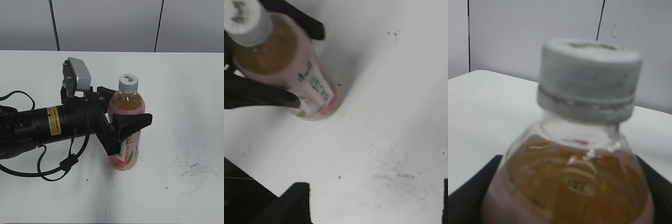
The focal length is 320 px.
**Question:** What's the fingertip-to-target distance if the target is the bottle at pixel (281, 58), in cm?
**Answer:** 16.3 cm

